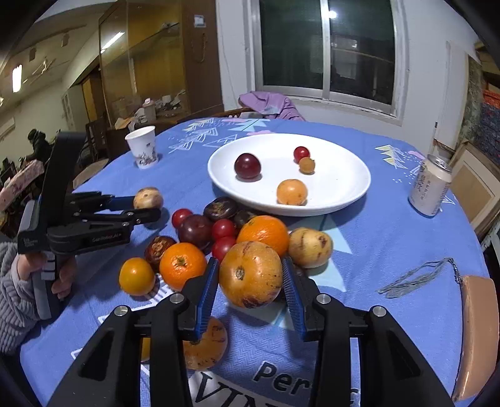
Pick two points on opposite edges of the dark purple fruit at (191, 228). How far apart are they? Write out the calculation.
Physical size ≈ 3.4 cm
Endpoints: (180, 224), (211, 236)
Apparent size = √((211 − 180)² + (236 − 224)²) = 33 px
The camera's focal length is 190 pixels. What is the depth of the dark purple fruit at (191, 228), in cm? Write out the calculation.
Depth = focal length × physical size / apparent size = 190 × 3.4 / 33 = 19.6 cm
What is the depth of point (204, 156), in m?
0.395
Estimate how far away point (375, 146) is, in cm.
41.9
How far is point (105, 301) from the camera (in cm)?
15.0
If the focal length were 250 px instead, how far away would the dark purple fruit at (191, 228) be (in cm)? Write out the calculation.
Depth = focal length × physical size / apparent size = 250 × 3.4 / 33 = 25.8 cm
